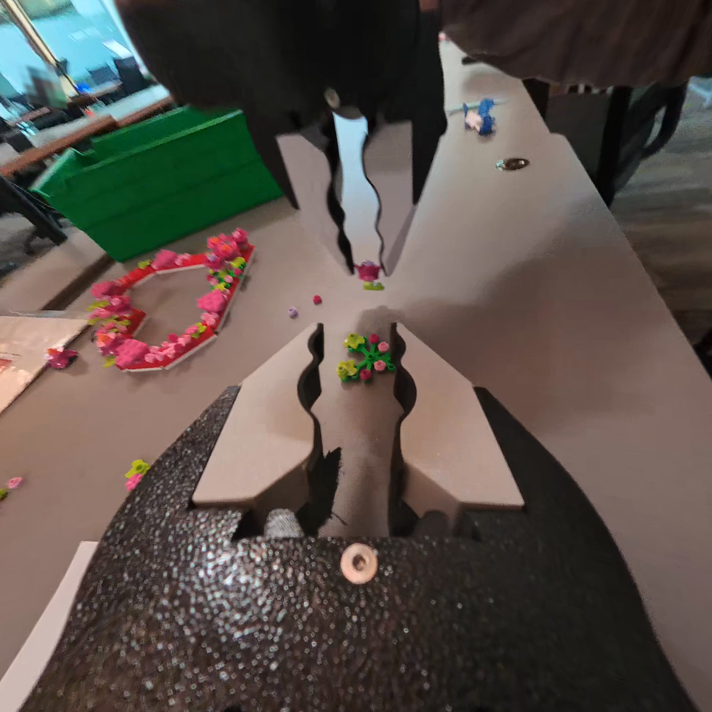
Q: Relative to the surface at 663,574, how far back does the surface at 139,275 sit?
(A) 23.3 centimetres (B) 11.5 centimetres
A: (A) 23.3 centimetres
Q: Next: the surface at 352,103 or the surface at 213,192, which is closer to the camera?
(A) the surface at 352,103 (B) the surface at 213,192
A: (A) the surface at 352,103
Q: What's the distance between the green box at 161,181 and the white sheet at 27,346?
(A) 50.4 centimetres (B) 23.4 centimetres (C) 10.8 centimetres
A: (B) 23.4 centimetres
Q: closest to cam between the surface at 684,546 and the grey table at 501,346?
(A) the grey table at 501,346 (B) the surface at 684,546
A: (B) the surface at 684,546
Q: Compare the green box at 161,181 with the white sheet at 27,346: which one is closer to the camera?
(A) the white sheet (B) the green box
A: (A) the white sheet
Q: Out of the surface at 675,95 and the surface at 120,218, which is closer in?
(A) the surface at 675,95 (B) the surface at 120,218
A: (B) the surface at 120,218
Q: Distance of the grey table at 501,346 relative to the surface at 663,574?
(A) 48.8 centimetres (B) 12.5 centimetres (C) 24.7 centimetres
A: (B) 12.5 centimetres
